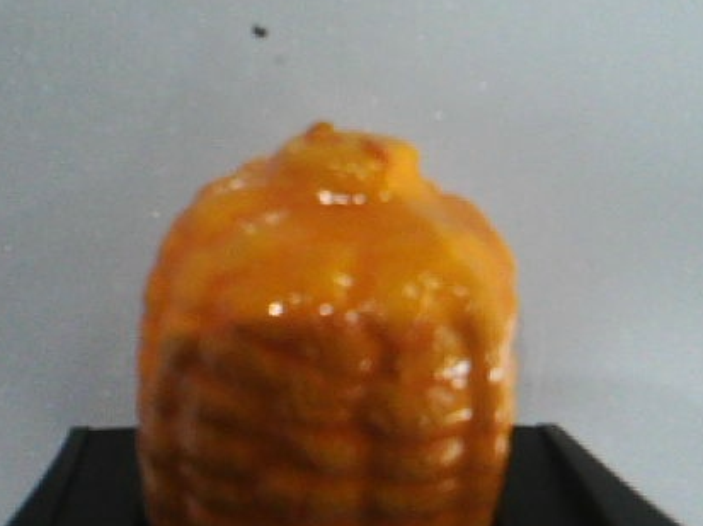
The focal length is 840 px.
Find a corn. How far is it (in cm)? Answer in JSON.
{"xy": [327, 366], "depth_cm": 7.6}
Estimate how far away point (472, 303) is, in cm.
8.2
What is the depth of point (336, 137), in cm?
8.8
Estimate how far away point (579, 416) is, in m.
0.12
